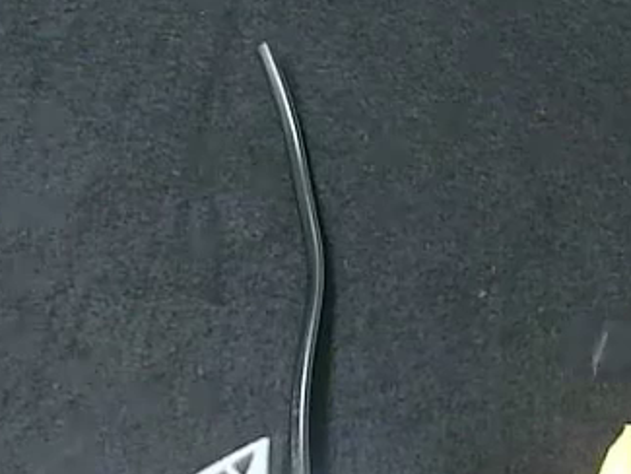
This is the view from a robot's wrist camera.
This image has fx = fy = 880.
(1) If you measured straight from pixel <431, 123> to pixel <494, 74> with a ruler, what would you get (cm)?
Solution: 2.4 centimeters
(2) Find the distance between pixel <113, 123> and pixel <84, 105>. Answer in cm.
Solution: 1.1 centimeters
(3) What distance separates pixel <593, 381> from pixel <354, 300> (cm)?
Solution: 5.8 centimeters
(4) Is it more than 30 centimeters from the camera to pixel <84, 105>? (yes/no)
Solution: no
